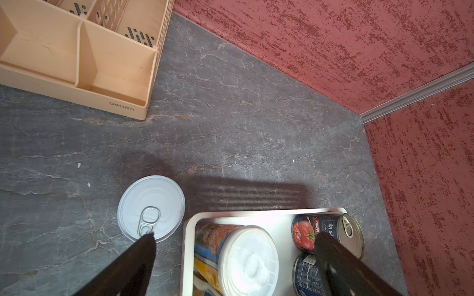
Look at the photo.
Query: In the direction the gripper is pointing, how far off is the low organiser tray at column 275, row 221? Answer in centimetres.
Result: 18.7 centimetres
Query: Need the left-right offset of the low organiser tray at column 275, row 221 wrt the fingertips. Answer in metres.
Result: right 0.086 metres
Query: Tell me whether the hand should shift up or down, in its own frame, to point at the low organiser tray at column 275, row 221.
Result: down
